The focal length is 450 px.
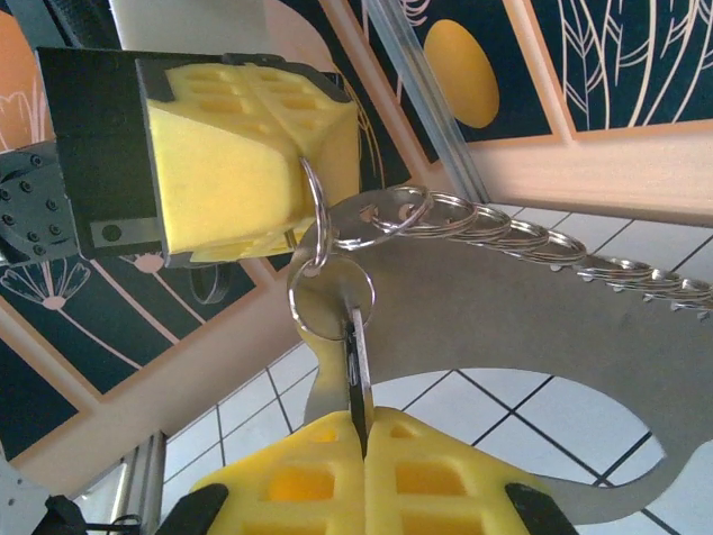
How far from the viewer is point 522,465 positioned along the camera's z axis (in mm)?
363

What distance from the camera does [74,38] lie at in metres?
0.19

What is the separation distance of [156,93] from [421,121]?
2.538 feet

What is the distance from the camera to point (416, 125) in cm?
81.8

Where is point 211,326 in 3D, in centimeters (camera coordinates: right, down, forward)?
(-24.8, 10.1, 76.0)

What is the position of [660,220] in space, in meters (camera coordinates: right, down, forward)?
(0.378, -0.058, 0.548)

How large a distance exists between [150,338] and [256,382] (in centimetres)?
19.2

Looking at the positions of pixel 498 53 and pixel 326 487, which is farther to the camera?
pixel 498 53

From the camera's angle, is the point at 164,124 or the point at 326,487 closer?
the point at 326,487

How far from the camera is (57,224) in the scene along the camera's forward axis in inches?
8.68

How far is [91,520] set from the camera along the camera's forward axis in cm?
63.3

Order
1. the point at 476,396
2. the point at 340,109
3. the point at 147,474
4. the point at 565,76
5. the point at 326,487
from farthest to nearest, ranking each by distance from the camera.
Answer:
the point at 147,474
the point at 565,76
the point at 476,396
the point at 340,109
the point at 326,487

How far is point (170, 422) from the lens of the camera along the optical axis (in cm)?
76.6

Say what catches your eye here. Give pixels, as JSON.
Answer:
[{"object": "keyring", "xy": [468, 219]}, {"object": "round ring", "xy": [331, 293]}, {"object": "key", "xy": [357, 359]}]

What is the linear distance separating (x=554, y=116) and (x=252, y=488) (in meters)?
0.65

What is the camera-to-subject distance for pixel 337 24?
73.8cm

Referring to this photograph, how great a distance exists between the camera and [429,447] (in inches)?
2.89
